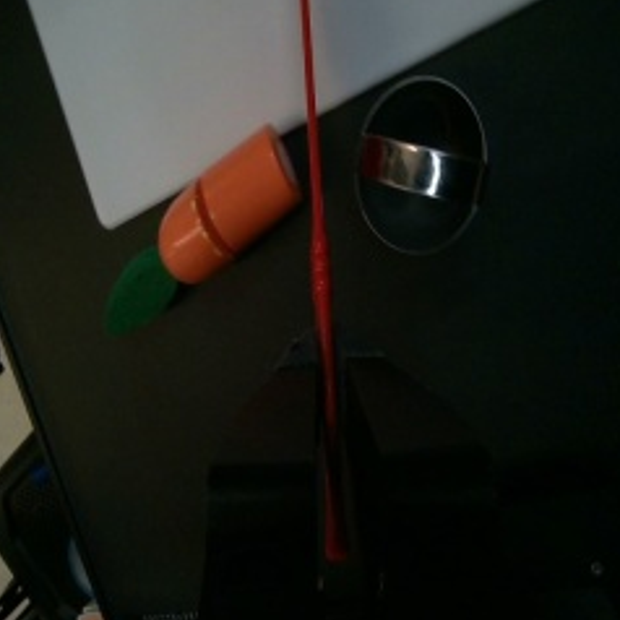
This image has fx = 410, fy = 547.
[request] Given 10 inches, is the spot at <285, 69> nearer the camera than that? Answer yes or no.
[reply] Yes
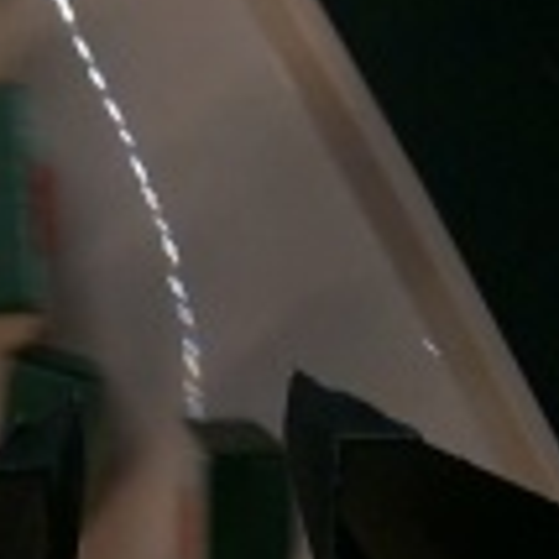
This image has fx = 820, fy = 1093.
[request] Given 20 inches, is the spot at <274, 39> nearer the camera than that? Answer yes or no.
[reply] Yes
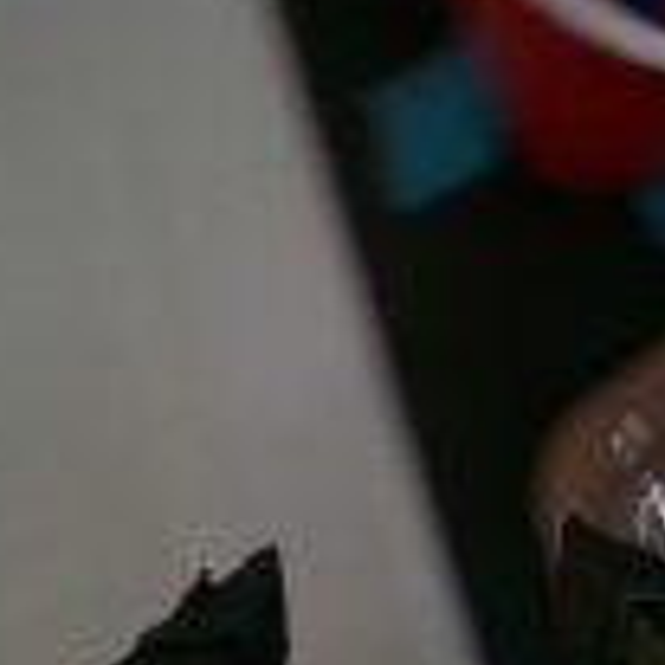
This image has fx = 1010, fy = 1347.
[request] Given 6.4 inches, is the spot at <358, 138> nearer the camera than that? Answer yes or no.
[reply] No
